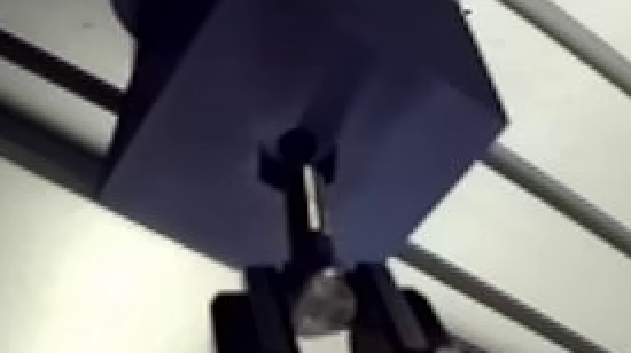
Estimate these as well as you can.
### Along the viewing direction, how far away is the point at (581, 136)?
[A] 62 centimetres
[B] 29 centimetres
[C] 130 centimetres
[B] 29 centimetres

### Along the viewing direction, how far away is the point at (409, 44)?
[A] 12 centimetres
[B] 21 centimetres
[B] 21 centimetres

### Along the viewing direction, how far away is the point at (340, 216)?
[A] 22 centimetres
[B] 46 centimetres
[A] 22 centimetres

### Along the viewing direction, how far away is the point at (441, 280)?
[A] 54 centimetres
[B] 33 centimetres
[B] 33 centimetres

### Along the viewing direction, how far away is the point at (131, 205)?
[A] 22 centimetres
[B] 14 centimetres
[A] 22 centimetres

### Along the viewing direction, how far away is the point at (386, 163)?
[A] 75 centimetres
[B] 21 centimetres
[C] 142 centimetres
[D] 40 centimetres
[B] 21 centimetres

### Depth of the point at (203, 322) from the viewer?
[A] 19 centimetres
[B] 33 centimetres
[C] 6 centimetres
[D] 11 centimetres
[B] 33 centimetres

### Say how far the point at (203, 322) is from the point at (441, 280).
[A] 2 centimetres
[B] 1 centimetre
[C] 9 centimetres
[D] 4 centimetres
[C] 9 centimetres

